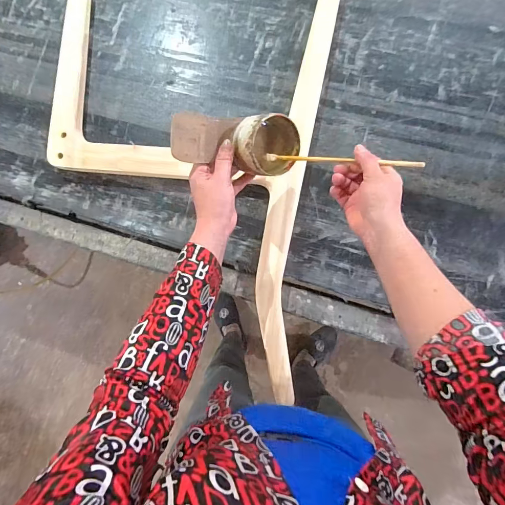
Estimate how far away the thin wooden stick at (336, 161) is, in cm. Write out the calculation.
Edges: (266, 157), (424, 166)
Actual size ≈ 21.0 cm
Apparent size = √((424 - 266)² + (166 - 157)²) = 158 px
Focal length ≈ 330 px
Depth = focal length × actual size / apparent size = 330 × 21.0 / 158 = 43.9 cm
